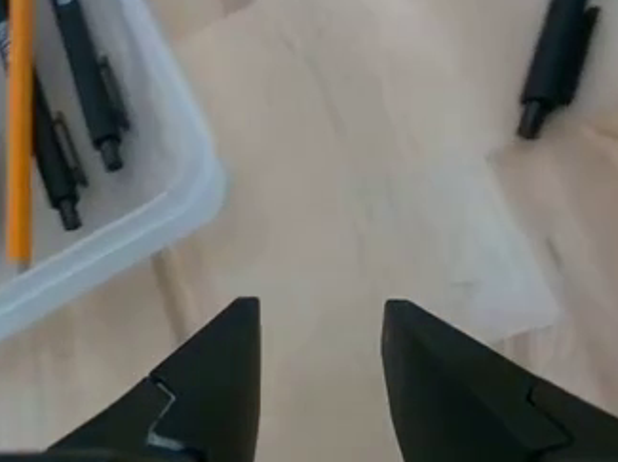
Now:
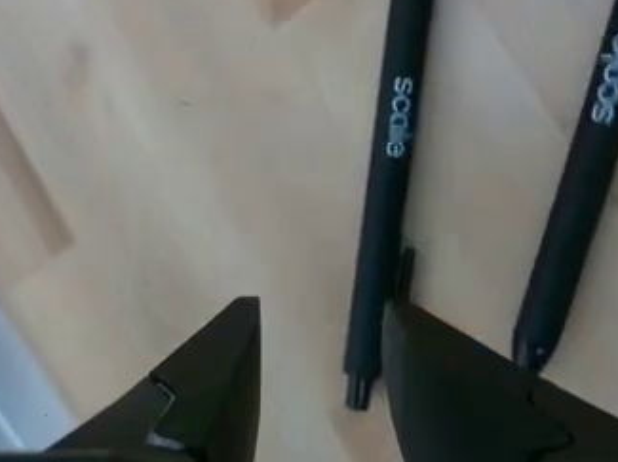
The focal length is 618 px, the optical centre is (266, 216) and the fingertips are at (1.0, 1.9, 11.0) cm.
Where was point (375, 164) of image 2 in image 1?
out of view
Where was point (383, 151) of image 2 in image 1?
out of view
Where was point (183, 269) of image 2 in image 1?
[365, 23]
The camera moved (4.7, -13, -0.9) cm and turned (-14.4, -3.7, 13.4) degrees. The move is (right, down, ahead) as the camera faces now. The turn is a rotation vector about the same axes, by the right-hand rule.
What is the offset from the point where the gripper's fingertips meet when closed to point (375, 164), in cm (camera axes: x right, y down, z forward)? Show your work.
In image 1: out of view, so can't triangulate
Estimated depth ≈ 15.2 cm
Right of the camera = (x - centre x) · depth / focal length = (375 - 266) · 15.2 / 618 = 2.7 cm
Down from the camera = (y - centre y) · depth / focal length = (164 - 216) · 15.2 / 618 = -1.3 cm
From the fingertips = (right, down, depth) - fingertips = (2.7, -1.3, 15.2) - (1.0, 1.9, 11.0) = (1.7, -3.2, 4.2) cm
Between the fingers? no
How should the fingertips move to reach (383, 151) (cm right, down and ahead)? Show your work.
In image 1: out of view, so can't triangulate
Estimated depth ≈ 15.1 cm
Right of the camera = (x - centre x) · depth / focal length = (383 - 266) · 15.1 / 618 = 2.9 cm
Down from the camera = (y - centre y) · depth / focal length = (151 - 216) · 15.1 / 618 = -1.6 cm
From the fingertips = (right, down, depth) - fingertips = (2.9, -1.6, 15.1) - (1.0, 1.9, 11.0) = (1.9, -3.5, 4.1) cm
Between the fingers? no
